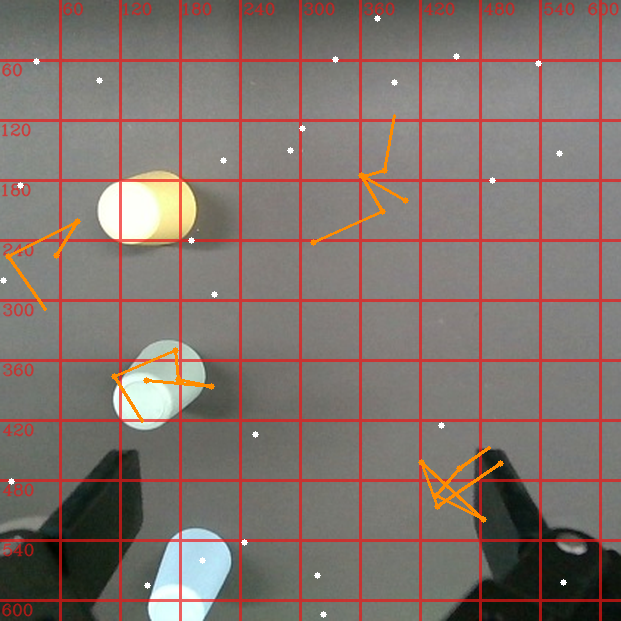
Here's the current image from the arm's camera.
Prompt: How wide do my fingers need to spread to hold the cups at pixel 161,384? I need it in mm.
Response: I'd say 64 millimetres.

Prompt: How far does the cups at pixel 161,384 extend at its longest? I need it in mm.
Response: I'd say 103 millimetres.

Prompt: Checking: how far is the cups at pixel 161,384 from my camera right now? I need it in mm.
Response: 526 millimetres, roughly.

